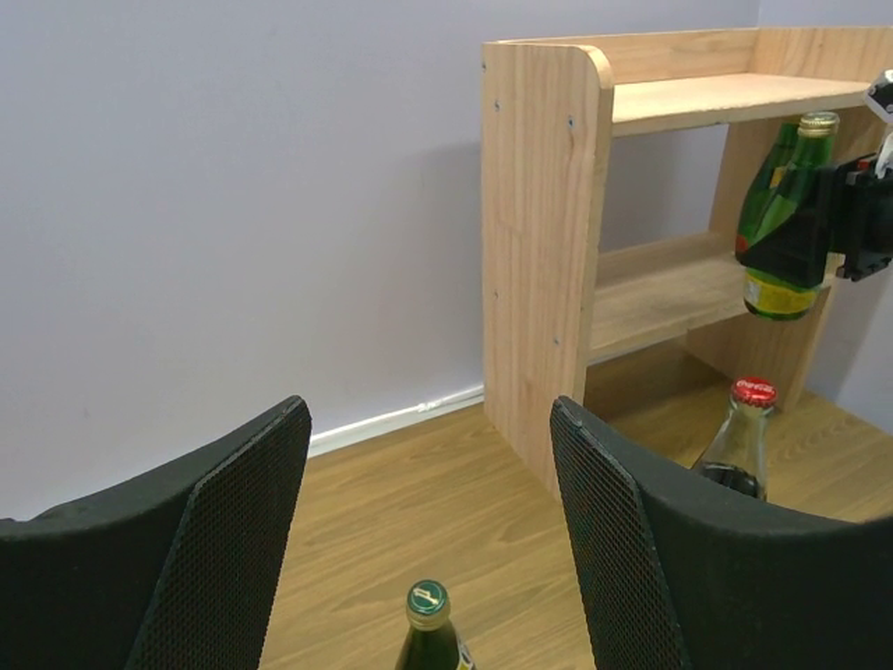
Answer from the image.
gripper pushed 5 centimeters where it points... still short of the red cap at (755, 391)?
yes
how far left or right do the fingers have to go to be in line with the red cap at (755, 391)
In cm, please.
right by 20.7
